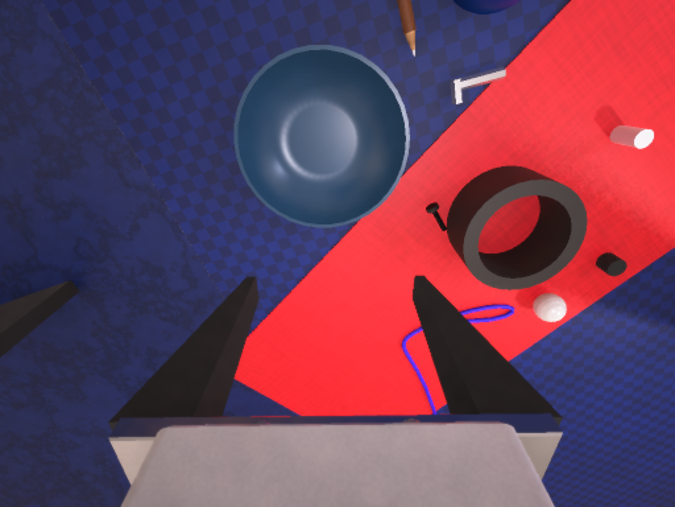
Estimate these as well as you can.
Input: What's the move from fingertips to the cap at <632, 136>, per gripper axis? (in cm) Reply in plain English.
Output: Looks like 23.7 centimeters right, 4.4 centimeters up and 15.0 centimeters forward.
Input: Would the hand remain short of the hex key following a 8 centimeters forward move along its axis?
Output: yes
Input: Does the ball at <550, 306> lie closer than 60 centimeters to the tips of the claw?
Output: yes
